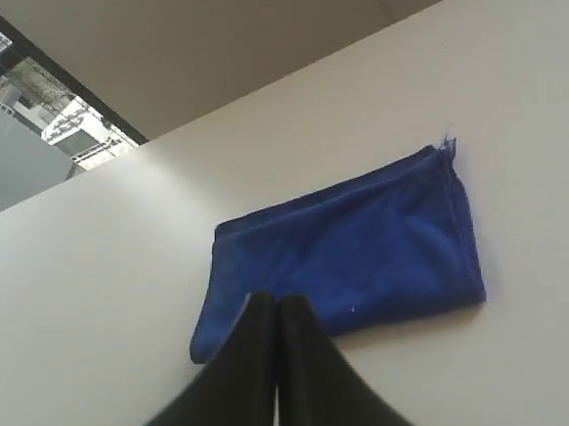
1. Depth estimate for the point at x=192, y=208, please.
Roughly 71.6cm.
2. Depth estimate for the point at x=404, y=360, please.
Roughly 40.1cm.
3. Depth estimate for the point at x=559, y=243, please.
Roughly 37.7cm.
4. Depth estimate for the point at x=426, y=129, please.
Roughly 52.0cm.
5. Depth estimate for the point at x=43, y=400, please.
Roughly 68.6cm.
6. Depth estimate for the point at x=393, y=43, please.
Roughly 63.5cm.
